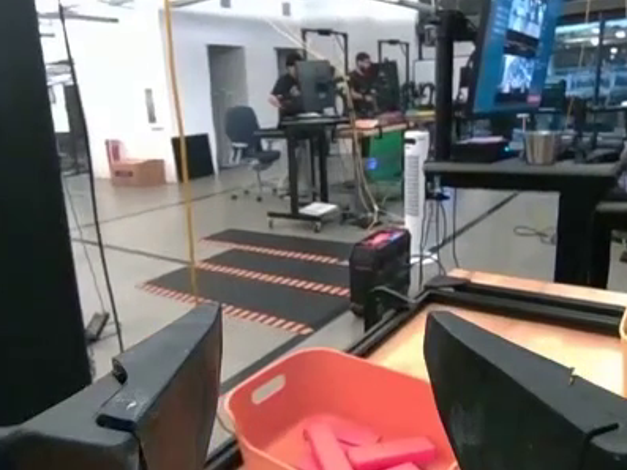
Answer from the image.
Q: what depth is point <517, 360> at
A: 8.0 centimeters
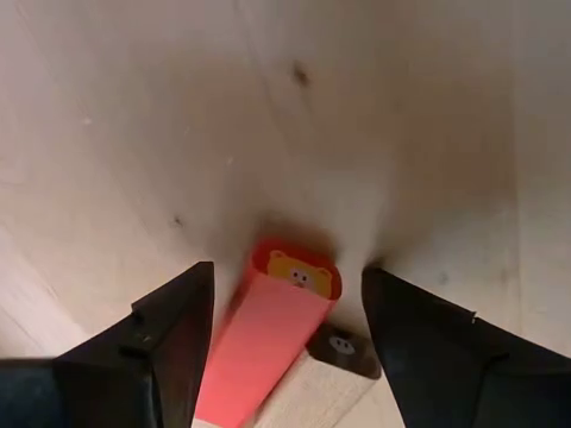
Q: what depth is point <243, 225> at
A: 9.4 centimeters
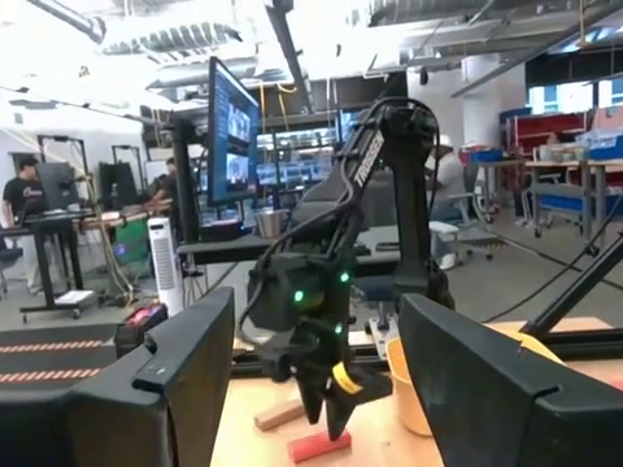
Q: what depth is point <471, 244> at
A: 487.6 centimeters
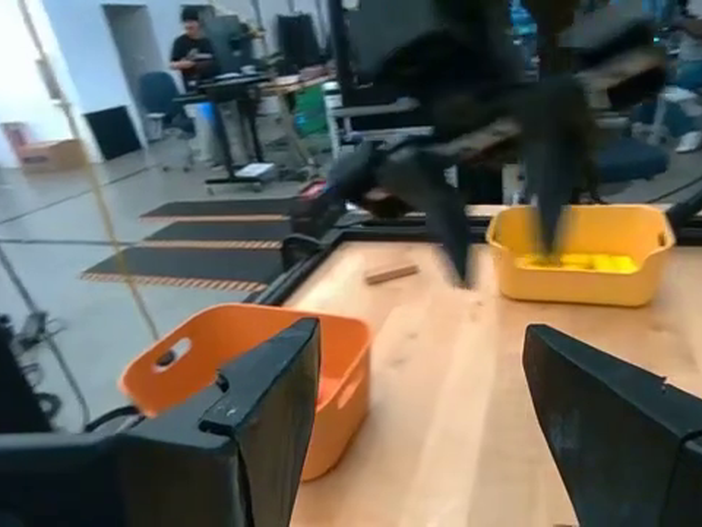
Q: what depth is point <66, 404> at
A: 198.7 centimeters
